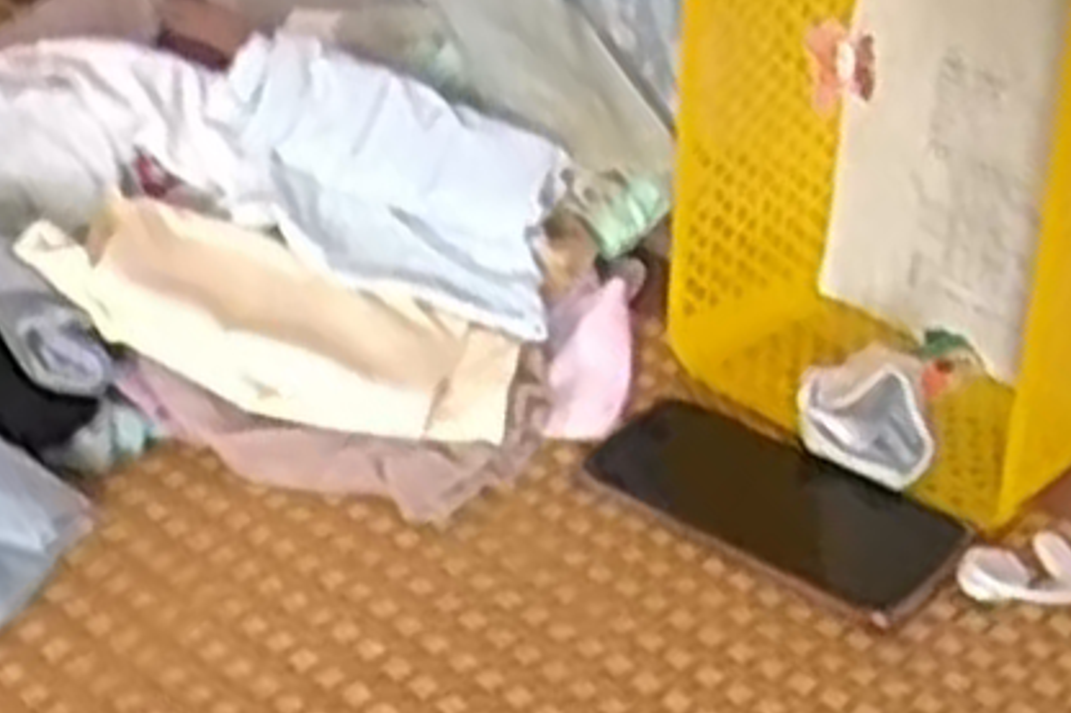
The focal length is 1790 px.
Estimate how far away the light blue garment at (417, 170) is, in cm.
83.6
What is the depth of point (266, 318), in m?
0.79
